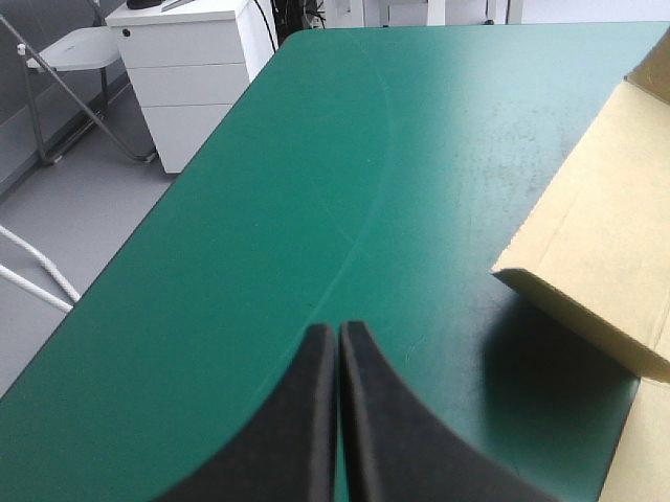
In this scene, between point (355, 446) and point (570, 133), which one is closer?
point (355, 446)

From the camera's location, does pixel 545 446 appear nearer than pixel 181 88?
Yes

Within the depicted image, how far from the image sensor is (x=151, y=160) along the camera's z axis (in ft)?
7.029

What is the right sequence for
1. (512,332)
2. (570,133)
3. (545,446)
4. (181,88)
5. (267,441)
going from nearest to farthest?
(267,441) < (545,446) < (512,332) < (570,133) < (181,88)

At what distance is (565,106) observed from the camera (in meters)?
0.526

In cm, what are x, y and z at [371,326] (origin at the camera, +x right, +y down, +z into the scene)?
(2.6, 6.7, 34.3)

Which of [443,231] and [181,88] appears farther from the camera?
[181,88]

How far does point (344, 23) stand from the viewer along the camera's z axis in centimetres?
260.5

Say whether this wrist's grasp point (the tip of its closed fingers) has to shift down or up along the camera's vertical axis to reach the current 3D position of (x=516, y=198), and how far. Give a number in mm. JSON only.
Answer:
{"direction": "up", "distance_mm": 54}

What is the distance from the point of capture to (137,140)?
2.291 metres

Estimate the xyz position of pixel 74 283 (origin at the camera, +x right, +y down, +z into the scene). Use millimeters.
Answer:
(-801, 184, 1631)

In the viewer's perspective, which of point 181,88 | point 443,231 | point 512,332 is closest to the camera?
point 512,332

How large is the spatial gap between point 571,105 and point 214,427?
449 millimetres

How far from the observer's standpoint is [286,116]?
575mm

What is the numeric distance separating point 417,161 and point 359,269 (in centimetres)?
14.7

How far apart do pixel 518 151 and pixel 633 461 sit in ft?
0.930

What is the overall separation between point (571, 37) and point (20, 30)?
2422 mm

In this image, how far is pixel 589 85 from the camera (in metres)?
0.552

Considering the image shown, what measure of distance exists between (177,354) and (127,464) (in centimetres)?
7.3

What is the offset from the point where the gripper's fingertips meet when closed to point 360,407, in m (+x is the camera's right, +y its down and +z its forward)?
(0.003, -0.003, -0.039)

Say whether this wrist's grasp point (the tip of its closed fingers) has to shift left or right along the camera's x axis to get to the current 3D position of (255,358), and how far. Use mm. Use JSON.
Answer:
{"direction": "left", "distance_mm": 50}

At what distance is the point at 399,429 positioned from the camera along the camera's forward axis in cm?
7.4

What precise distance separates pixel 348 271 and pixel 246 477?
0.321 m

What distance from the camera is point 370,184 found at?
0.462m

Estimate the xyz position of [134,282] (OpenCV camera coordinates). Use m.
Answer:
(-0.151, 0.044, 0.399)

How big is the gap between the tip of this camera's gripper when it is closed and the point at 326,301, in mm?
245

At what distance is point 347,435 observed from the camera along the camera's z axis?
91 mm
